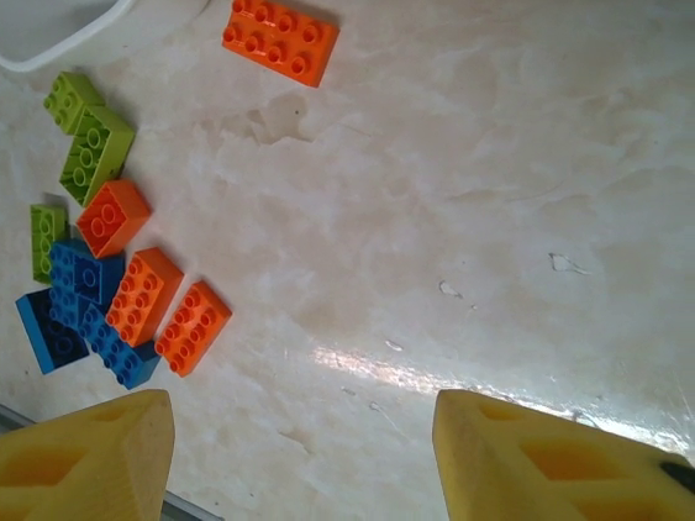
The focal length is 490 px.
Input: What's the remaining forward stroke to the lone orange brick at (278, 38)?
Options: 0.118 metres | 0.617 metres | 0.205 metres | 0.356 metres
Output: 0.205 metres
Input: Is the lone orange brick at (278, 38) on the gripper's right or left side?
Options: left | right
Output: left
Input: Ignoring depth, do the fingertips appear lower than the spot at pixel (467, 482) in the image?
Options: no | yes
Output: no
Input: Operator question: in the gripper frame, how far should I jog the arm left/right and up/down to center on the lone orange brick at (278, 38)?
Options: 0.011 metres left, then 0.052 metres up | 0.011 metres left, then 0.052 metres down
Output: 0.011 metres left, then 0.052 metres up
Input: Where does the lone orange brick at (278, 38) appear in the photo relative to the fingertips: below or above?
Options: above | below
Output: above
